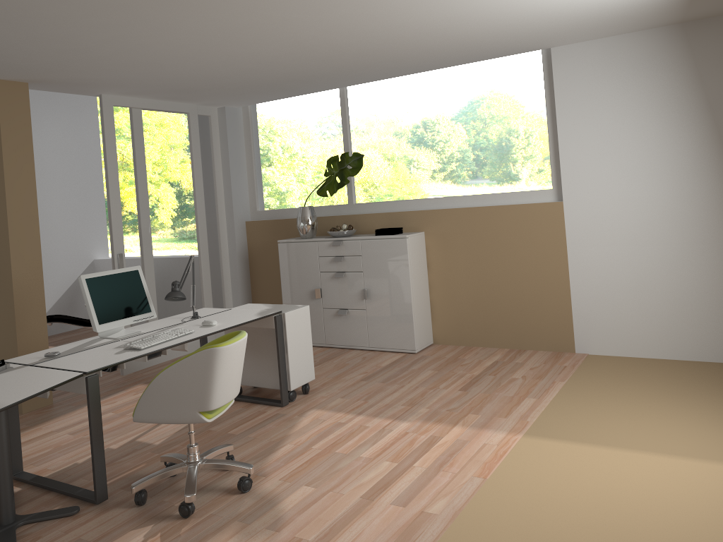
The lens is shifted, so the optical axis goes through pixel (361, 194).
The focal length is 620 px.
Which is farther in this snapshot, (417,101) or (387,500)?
(417,101)

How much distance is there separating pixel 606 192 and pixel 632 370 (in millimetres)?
1421

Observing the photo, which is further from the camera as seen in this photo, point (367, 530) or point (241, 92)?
point (241, 92)

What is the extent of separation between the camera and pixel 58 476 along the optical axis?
3610mm

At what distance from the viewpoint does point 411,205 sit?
6190 millimetres

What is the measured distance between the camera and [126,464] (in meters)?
3.71

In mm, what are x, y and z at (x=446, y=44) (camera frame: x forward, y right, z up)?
(4913, 673, 1182)

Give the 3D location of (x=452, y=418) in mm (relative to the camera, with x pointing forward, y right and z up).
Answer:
(4024, 592, -1456)

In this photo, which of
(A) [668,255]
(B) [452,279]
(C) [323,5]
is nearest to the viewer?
(C) [323,5]

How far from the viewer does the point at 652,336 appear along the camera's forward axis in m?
5.01

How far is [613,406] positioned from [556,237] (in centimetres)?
167

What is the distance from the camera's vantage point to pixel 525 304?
218 inches

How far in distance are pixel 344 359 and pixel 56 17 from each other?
3.70 m

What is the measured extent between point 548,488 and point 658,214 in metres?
2.73

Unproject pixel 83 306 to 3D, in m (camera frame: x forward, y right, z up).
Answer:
(8.51, -3.81, -1.54)

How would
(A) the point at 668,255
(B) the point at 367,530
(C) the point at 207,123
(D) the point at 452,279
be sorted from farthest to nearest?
(C) the point at 207,123 > (D) the point at 452,279 > (A) the point at 668,255 > (B) the point at 367,530

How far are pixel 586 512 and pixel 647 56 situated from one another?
3.56 m

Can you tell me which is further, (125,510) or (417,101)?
(417,101)

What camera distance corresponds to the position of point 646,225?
197 inches

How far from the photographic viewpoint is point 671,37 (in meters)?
4.85

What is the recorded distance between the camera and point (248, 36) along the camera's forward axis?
4.21m

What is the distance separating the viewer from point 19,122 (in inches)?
196

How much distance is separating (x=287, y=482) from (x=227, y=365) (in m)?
0.74
